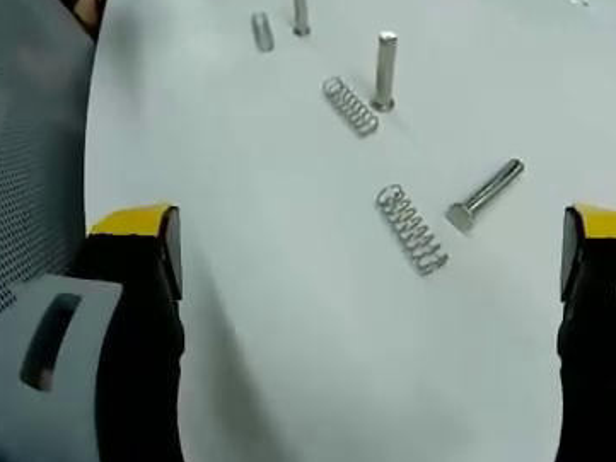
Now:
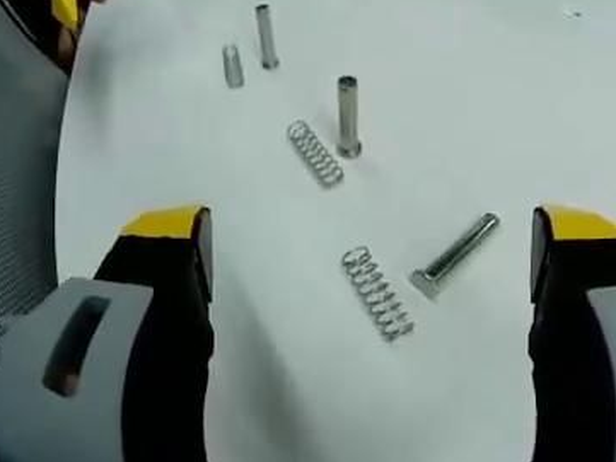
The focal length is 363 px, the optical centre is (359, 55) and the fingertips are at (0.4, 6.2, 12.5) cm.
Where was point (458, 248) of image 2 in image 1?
[490, 184]
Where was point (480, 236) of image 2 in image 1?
[509, 178]
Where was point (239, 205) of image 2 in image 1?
[275, 156]
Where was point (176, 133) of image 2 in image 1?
[211, 91]
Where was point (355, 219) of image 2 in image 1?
[389, 164]
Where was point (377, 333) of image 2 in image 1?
[411, 267]
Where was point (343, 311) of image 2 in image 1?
[377, 249]
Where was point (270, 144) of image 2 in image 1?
[305, 100]
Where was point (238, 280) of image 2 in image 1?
[271, 227]
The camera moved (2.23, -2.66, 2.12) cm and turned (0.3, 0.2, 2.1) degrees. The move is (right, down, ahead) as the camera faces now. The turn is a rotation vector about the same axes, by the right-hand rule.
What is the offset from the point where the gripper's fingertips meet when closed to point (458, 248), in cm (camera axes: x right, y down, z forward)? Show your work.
Same point in image 1: (490, 184)
Lens distortion: too large to triangulate
Depth ≈ 16.4 cm
Right of the camera ≈ 5.1 cm
Down from the camera ≈ 10.0 cm
Offset = (right, down, depth) − fingertips = (5.1, 10.0, 16.4) − (0.4, 6.2, 12.5) = (4.7, 3.8, 3.9) cm
Would the fingertips close on that exact spot? no
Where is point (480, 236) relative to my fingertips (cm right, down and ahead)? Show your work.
Same point in image 1: (509, 178)
Lens distortion: too large to triangulate
Depth ≈ 16.9 cm
Right of the camera ≈ 6.5 cm
Down from the camera ≈ 9.7 cm
Offset = (right, down, depth) − fingertips = (6.5, 9.7, 16.9) − (0.4, 6.2, 12.5) = (6.1, 3.5, 4.4) cm
Would the fingertips close on that exact spot? no
